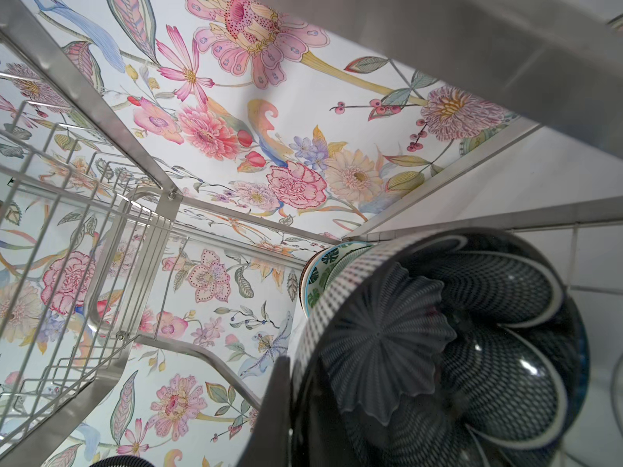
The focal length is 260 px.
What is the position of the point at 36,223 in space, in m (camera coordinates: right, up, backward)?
(-0.843, 0.027, -0.745)

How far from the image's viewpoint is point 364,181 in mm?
468

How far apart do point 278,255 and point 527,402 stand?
856mm

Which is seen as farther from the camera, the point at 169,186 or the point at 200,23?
the point at 169,186

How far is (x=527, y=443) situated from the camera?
111 mm

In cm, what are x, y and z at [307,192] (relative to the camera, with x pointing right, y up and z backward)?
(-1.0, 8.3, -54.3)

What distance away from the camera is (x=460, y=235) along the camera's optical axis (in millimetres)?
93

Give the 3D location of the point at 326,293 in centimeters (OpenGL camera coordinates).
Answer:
(0.5, -1.8, -8.5)

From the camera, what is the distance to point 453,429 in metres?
0.127

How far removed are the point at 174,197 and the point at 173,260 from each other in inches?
21.65

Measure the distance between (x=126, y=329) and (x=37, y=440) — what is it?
0.439 ft

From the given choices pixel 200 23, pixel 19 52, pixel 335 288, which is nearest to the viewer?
pixel 335 288

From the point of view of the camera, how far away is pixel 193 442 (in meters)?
0.747

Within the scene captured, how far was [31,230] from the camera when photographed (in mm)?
738

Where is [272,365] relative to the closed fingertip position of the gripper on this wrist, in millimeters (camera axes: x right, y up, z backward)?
(-123, -357, -774)

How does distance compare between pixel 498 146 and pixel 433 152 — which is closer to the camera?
pixel 498 146

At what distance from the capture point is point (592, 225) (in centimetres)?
16.0

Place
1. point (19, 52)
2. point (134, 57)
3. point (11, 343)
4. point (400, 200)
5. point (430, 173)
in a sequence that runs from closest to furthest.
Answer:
point (19, 52) → point (134, 57) → point (430, 173) → point (400, 200) → point (11, 343)

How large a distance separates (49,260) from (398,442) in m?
1.024

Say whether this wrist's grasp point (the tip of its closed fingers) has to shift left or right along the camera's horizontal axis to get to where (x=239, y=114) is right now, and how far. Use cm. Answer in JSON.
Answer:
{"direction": "left", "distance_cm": 10.3}

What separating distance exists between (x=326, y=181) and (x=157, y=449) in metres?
0.819

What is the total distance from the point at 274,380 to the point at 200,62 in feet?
1.191

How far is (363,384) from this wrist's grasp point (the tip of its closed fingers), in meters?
0.048

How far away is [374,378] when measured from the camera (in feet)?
0.425

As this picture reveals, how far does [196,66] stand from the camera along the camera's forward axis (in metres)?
0.320

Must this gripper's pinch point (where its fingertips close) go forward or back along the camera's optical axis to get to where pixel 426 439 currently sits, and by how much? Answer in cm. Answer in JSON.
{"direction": "forward", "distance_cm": 2.8}

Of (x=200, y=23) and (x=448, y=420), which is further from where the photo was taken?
(x=200, y=23)
